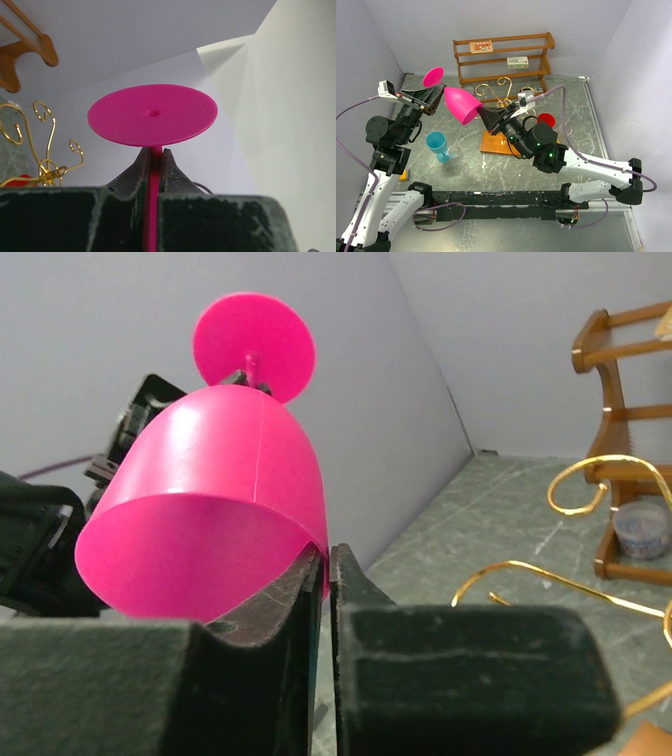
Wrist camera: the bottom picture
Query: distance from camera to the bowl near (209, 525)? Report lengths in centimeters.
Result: 14.4 centimeters
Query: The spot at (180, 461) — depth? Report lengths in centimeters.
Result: 12.2 centimeters
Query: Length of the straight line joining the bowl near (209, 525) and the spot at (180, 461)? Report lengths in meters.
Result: 0.030 meters
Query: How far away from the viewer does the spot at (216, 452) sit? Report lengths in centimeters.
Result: 12.7 centimeters
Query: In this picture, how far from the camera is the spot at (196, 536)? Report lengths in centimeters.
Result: 14.5 centimeters
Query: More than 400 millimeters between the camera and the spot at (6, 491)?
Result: No
